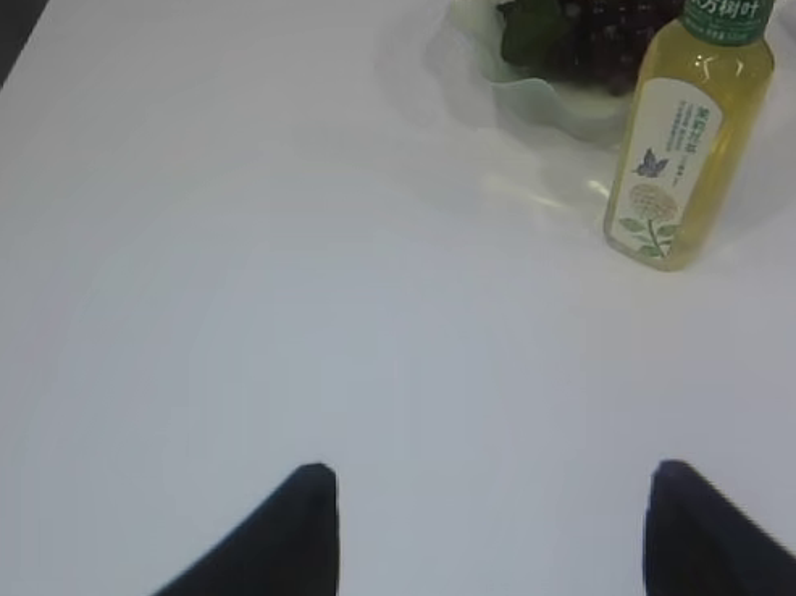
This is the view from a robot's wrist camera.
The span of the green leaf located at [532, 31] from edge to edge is 45 mm.
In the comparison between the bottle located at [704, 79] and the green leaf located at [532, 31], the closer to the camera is the bottle.
